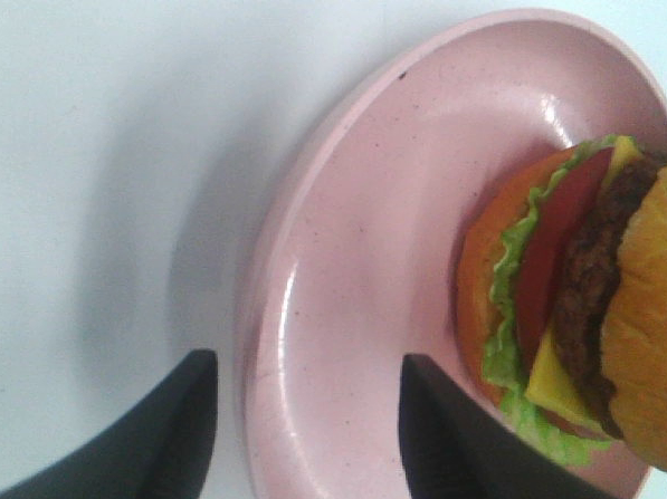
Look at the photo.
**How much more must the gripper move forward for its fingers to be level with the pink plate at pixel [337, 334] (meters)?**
Still 0.04m.

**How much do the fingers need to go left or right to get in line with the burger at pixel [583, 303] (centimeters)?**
My estimate is 7cm right.

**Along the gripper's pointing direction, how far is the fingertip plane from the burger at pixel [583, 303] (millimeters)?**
Roughly 37mm ahead of the tips.

